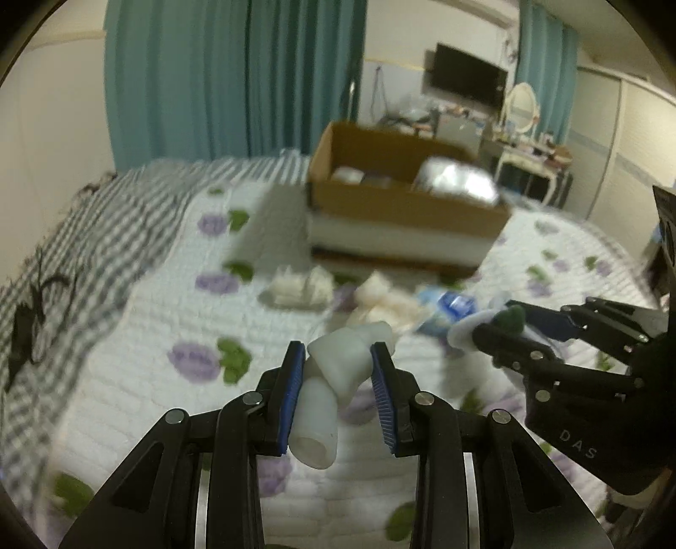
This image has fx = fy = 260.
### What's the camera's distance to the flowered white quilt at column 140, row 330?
17.4 cm.

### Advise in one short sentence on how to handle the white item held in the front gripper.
Grip it gently but firmly around the middle so it isn't crushed or dropped.

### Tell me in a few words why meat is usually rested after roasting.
To keep its juices in

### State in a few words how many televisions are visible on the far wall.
Just one

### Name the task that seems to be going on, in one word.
Packing

